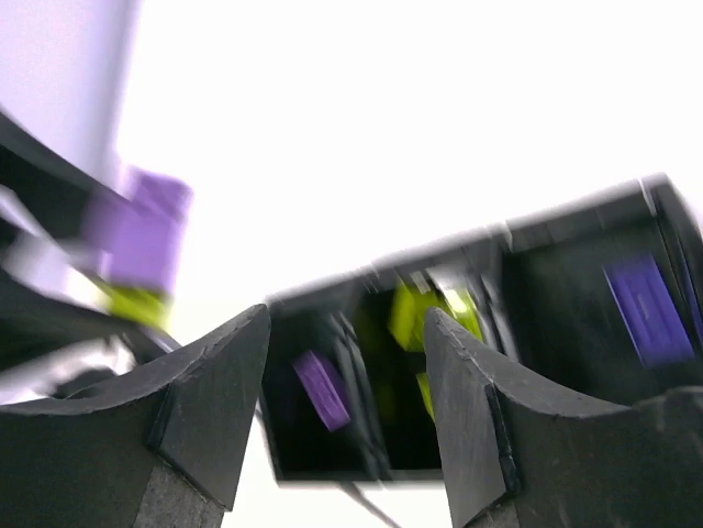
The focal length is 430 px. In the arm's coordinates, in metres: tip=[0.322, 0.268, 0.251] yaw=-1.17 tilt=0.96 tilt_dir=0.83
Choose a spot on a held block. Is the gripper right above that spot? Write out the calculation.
Held block: at (137, 237)
Going straight down, the gripper lands at: (477, 282)
Offset right in the picture ~ -0.089 m
Offset up in the picture ~ 0.028 m
Picture right, in the arm's axes = (cos(yaw), sin(yaw)) = (cos(-1.17), sin(-1.17)) = (0.390, -0.921)
Picture up, in the arm's axes = (-sin(yaw), cos(yaw)) = (0.921, 0.390)
Move = offset right * picture right + offset up * picture up = -0.089 * (0.390, -0.921) + 0.028 * (0.921, 0.390) = (-0.009, 0.093) m
Goal = tip + move = (0.322, 0.268) + (-0.009, 0.093) = (0.313, 0.361) m
Distance to move = sqrt((-0.009)**2 + 0.093**2) = 0.093 m
Lined up (within 0.02 m)? 0.093 >= 0.02, so no
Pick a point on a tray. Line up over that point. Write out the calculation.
Tray: at (330, 473)
Going straight down, the gripper lands at: (477, 282)
Offset right in the picture ~ -0.123 m
Offset up in the picture ~ -0.164 m
Picture right, in the arm's axes = (cos(yaw), sin(yaw)) = (cos(-1.17), sin(-1.17)) = (0.390, -0.921)
Picture up, in the arm's axes = (-sin(yaw), cos(yaw)) = (0.921, 0.390)
Move = offset right * picture right + offset up * picture up = -0.123 * (0.390, -0.921) + (-0.164) * (0.921, 0.390) = (-0.199, 0.049) m
Goal = tip + move = (0.322, 0.268) + (-0.199, 0.049) = (0.123, 0.317) m
Distance to move = sqrt((-0.199)**2 + 0.049**2) = 0.205 m
Lined up already (within 0.02 m)? 0.205 >= 0.02, so no
